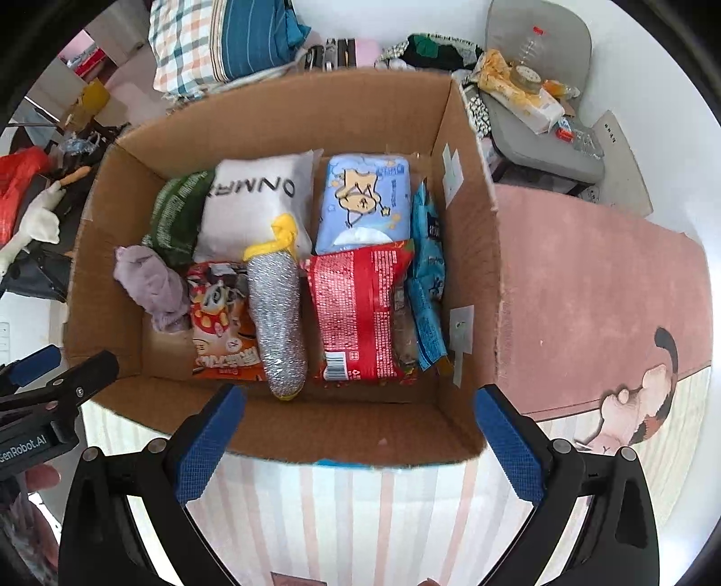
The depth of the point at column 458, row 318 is 17.9 centimetres.
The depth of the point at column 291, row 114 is 18.7 centimetres.
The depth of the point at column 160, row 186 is 25.1 centimetres.
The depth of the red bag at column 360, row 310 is 18.2 centimetres.
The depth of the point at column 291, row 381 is 19.6 centimetres.
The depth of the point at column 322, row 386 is 22.3 centimetres.
